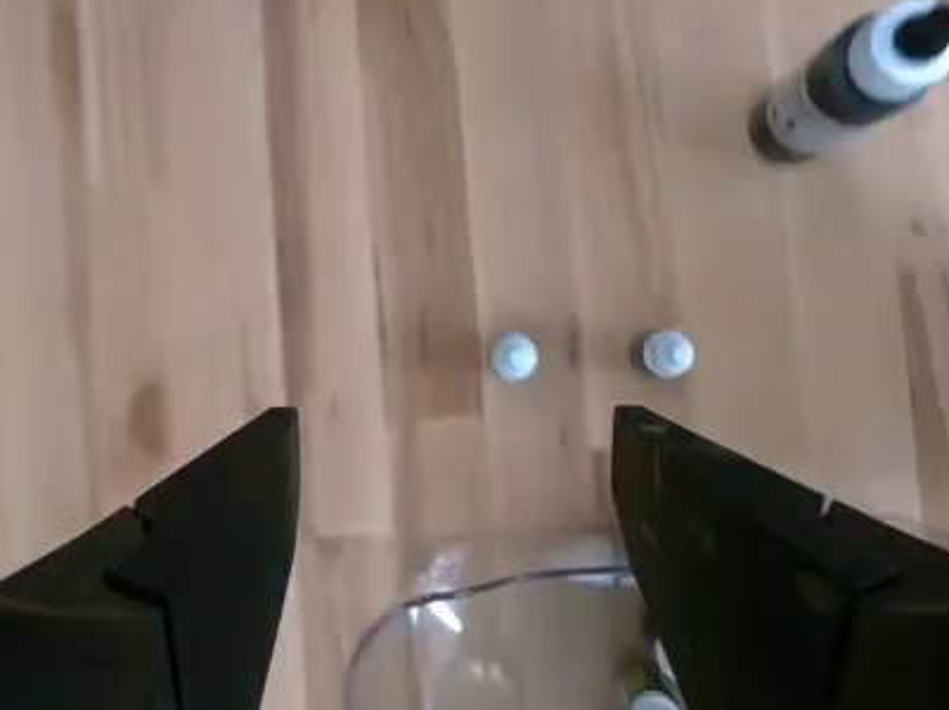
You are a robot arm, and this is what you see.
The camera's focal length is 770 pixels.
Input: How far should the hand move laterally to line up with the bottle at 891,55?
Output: right: 0.145 m
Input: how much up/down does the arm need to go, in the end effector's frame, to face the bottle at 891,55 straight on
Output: up: 0.046 m
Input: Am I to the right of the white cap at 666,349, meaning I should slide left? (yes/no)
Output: no
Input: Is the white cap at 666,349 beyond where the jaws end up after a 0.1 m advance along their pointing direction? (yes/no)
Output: yes
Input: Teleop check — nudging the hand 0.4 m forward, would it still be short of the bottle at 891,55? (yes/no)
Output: no
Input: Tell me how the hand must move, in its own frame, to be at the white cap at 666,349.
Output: right: 0.095 m, down: 0.063 m, forward: 0.174 m
